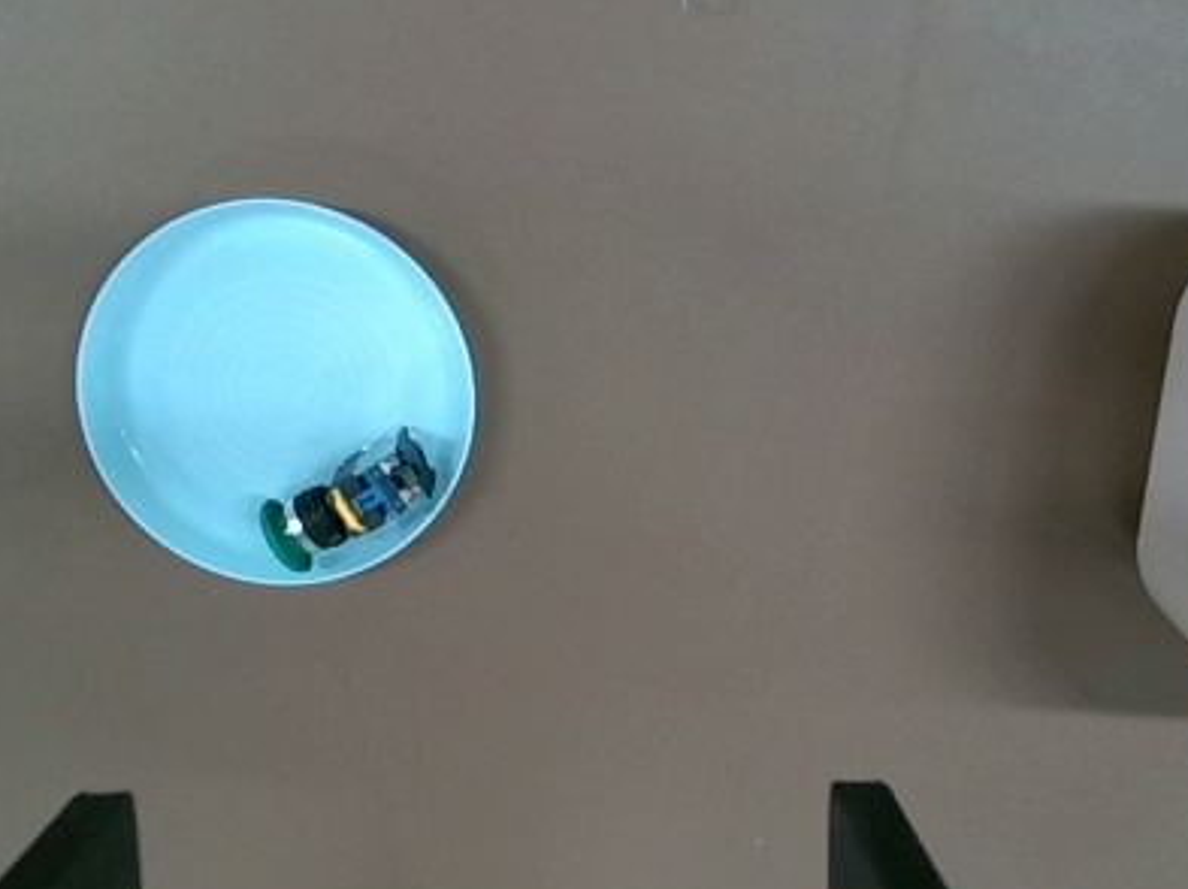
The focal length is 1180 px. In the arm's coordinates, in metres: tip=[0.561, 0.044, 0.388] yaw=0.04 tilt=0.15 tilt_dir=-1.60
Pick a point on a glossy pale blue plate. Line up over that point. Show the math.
Glossy pale blue plate: at (264, 337)
Where the gripper would land: (552, 299)
Gap right in the image ≈ -0.138 m
Gap up in the image ≈ -0.016 m
Image right, in the arm's axes = (cos(yaw), sin(yaw)) = (cos(0.04), sin(0.04)) = (0.999, 0.040)
Image up, in the arm's axes = (-sin(yaw), cos(yaw)) = (-0.040, 0.999)
Move = gap right · image right + gap up · image up = -0.138 · (0.999, 0.040) + (-0.016) · (-0.040, 0.999) = (-0.137, -0.022) m
New position = tip + move = (0.561, 0.044) + (-0.137, -0.022) = (0.424, 0.022) m
Distance to move = √((-0.137)² + (-0.022)²) = 0.139 m
Lined up before the move (within 0.02 m)? 0.139 ≥ 0.02, so no
